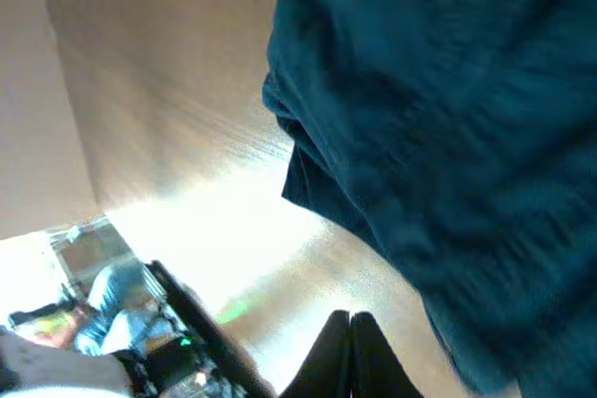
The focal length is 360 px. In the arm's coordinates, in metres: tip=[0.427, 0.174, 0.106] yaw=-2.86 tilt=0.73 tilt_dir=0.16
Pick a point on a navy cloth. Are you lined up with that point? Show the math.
Navy cloth: pixel (494, 121)
Where the gripper would land if it went straight down: (505, 211)
Offset right in the image ≈ -0.011 m
Offset up in the image ≈ 0.043 m
Image right, in the arm's axes = (cos(yaw), sin(yaw)) = (cos(-2.86), sin(-2.86)) = (-0.961, -0.278)
Image up, in the arm's axes = (-sin(yaw), cos(yaw)) = (0.278, -0.961)
Move = offset right × image right + offset up × image up = -0.011 × (-0.961, -0.278) + 0.043 × (0.278, -0.961) = (0.023, -0.038) m
Goal = tip + move = (0.427, 0.174) + (0.023, -0.038) = (0.450, 0.136) m
Distance to move = √(0.023² + (-0.038)²) = 0.044 m
Lined up (within 0.02 m)? 0.044 ≥ 0.02, so no
